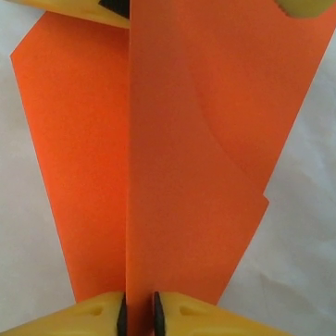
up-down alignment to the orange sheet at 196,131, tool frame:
0.032 metres up.
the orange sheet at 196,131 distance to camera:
0.121 metres.
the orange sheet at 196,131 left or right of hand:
Right.
